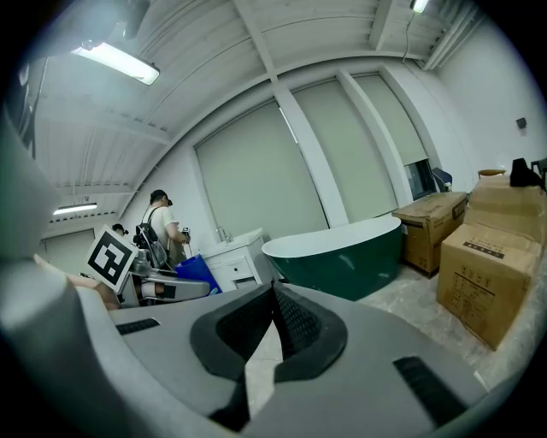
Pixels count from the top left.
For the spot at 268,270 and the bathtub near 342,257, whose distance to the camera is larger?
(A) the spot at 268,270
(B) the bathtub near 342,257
(A) the spot at 268,270
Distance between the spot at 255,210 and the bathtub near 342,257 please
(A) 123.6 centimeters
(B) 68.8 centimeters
(A) 123.6 centimeters
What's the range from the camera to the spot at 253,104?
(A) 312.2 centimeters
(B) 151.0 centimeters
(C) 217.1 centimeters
(B) 151.0 centimeters
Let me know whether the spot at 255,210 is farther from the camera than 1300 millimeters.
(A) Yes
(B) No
(A) Yes
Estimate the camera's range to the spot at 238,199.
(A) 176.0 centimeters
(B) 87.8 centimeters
(A) 176.0 centimeters
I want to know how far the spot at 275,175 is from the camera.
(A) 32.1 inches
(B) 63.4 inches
(B) 63.4 inches
